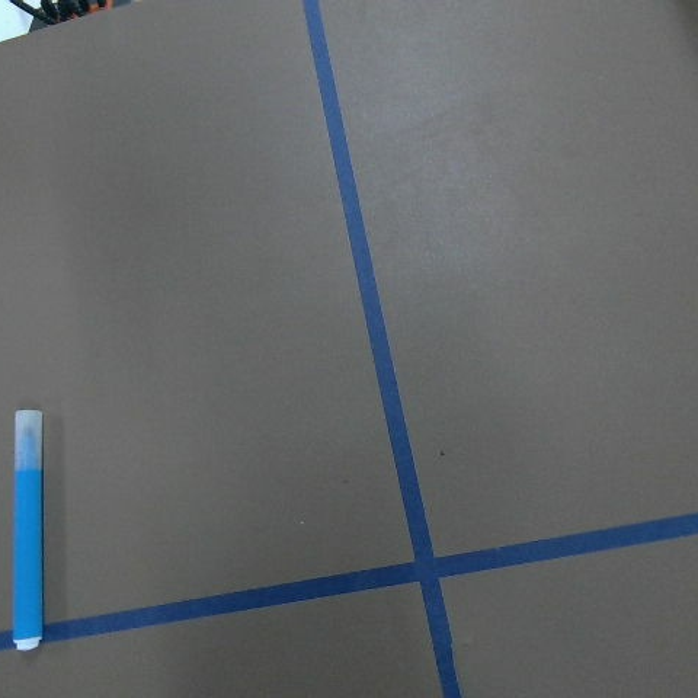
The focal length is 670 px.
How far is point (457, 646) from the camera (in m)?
0.342
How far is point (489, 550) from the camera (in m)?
0.350
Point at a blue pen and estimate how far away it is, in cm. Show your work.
Location: (28, 420)
Edges: (28, 410), (28, 649)
Span in pixels = 649 − 410 = 239 px
True span ≈ 13.4 cm
Distance from the camera = focal length × true span / span in pixels = 670 × 13.4 / 239 = 37.6 cm
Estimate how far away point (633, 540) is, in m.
0.340
